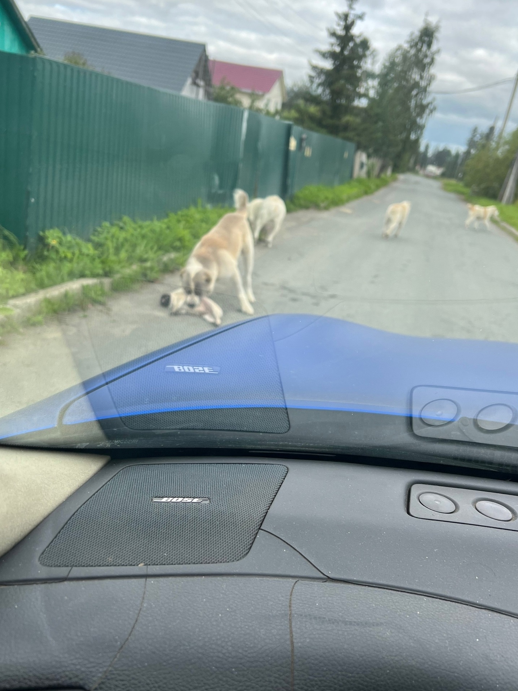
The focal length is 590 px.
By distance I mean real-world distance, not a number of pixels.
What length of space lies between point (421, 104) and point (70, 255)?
5.63 m

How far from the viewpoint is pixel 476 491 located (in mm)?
2058

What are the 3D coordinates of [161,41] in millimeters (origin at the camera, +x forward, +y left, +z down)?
(30168, 4956, -15474)

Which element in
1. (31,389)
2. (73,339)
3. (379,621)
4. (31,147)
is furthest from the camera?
(31,147)

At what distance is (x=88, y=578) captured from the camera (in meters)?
1.67

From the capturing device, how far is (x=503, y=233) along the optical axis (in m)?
11.1

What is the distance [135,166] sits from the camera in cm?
937

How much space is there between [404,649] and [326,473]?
0.72m

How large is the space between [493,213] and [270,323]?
441 inches

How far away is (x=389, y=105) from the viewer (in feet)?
40.1

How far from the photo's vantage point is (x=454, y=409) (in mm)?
2262

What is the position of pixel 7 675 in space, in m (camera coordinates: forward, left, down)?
(1.45, 0.61, 0.80)

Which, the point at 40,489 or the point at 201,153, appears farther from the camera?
the point at 201,153

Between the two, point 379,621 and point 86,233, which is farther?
point 86,233

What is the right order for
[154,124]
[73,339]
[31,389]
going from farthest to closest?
[154,124] → [73,339] → [31,389]

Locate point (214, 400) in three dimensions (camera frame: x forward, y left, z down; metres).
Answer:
(2.39, 0.18, 0.22)

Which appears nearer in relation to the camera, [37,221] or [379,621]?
[379,621]

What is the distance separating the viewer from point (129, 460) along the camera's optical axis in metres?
2.32

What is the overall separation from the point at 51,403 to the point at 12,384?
2187mm

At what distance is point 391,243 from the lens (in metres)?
11.0

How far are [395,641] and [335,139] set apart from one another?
25.7 metres

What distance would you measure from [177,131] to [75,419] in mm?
9389

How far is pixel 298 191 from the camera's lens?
762 inches
